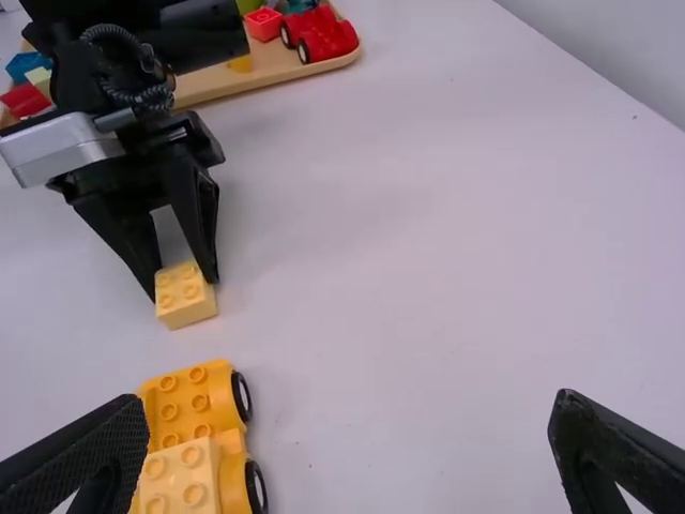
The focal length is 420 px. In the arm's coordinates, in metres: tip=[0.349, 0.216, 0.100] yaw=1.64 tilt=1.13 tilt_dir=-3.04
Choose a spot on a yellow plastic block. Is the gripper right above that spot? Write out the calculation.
Yellow plastic block: at (184, 299)
Going straight down, the gripper lands at: (367, 511)
Offset right in the picture ≈ -0.109 m
Offset up in the picture ≈ 0.114 m
Picture right, in the arm's axes = (cos(yaw), sin(yaw)) = (cos(1.64), sin(1.64)) = (-0.069, 0.998)
Picture up, in the arm's axes = (-sin(yaw), cos(yaw)) = (-0.998, -0.069)
Move = offset right × picture right + offset up × picture up = -0.109 × (-0.069, 0.998) + 0.114 × (-0.998, -0.069) = (-0.106, -0.117) m
Goal = tip + move = (0.349, 0.216) + (-0.106, -0.117) = (0.243, 0.099) m
Distance to move = √((-0.106)² + (-0.117)²) = 0.158 m
Lined up (within 0.02 m)? 0.158 ≥ 0.02, so no
